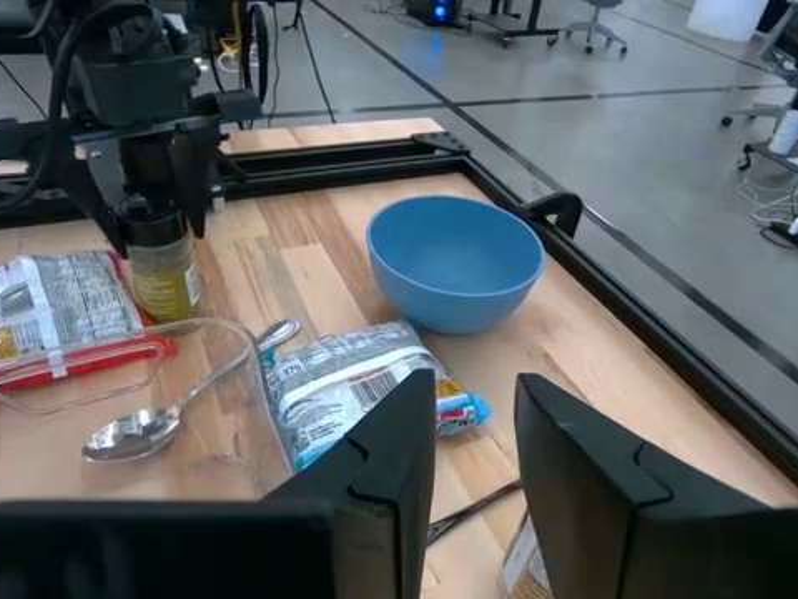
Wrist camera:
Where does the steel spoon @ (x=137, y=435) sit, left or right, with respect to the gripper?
left
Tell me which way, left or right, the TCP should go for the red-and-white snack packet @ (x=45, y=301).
left
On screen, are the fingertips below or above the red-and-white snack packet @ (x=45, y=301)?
below
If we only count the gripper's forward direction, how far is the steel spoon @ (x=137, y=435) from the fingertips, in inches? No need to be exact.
8 inches
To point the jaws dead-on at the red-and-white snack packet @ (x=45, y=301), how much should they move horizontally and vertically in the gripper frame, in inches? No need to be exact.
left 11 inches, then down 3 inches
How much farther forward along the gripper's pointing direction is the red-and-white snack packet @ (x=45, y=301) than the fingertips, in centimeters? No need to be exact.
27 centimeters
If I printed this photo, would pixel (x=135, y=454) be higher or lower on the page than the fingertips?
lower
